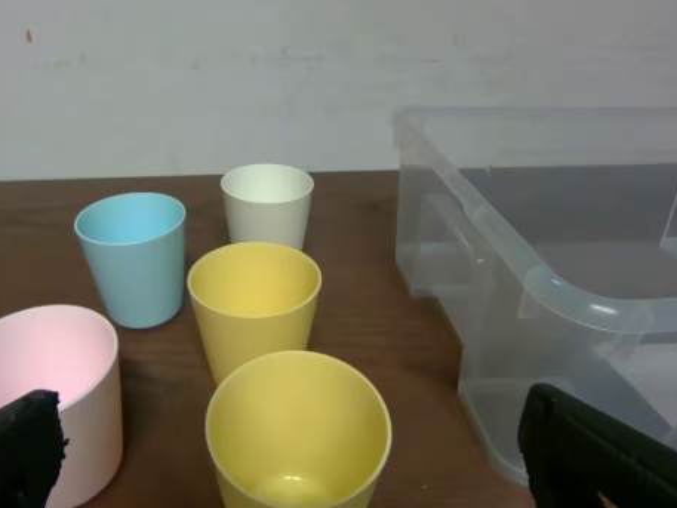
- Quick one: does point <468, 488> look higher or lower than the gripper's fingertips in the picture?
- Lower
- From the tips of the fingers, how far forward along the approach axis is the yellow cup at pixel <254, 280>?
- 20.3 centimetres
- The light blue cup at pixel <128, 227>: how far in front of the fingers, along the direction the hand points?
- 26.0 centimetres
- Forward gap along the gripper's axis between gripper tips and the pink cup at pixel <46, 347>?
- 13.6 centimetres
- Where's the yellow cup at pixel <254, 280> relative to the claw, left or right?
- Left
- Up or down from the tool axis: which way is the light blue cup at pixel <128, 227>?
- Down
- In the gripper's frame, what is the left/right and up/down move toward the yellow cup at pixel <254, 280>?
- Left: 1.8 centimetres, down: 9.0 centimetres
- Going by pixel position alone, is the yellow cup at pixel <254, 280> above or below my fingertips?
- Above
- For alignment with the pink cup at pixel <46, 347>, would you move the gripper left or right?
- Left
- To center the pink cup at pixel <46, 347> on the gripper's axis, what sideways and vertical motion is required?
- Left: 12.6 centimetres, down: 9.2 centimetres
